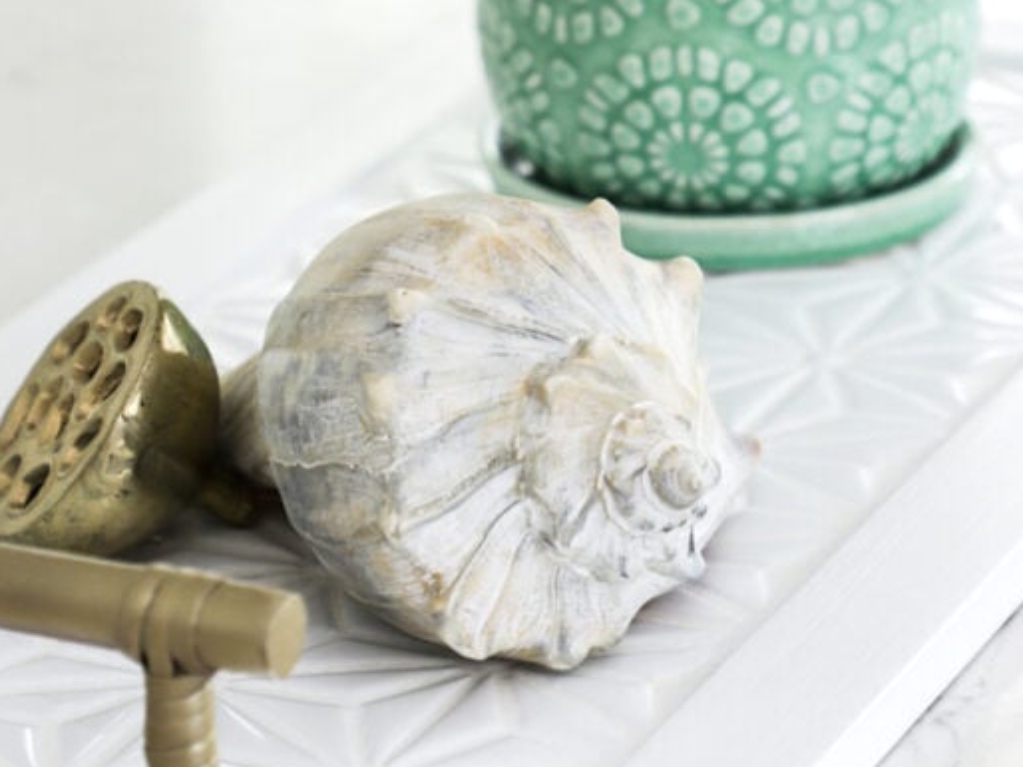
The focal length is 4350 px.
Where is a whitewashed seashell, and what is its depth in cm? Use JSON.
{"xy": [492, 425], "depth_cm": 92.4}
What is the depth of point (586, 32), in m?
1.118
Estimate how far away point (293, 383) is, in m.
0.937
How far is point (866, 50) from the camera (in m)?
1.115
